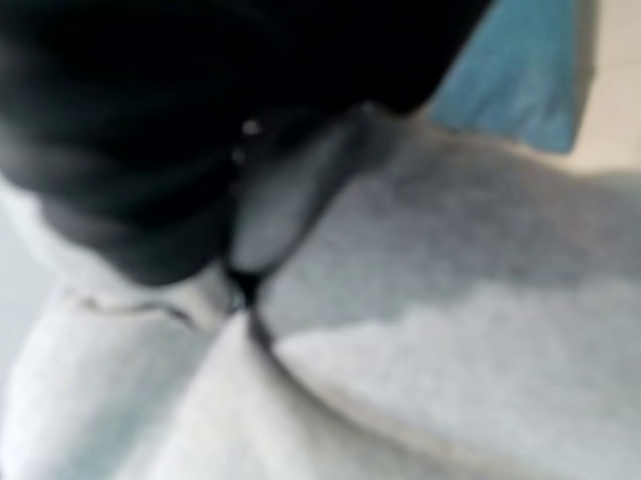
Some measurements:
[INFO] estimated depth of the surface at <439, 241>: 6 centimeters
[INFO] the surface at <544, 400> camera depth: 5 centimeters
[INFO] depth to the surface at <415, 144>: 7 centimeters
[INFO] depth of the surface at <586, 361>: 5 centimeters
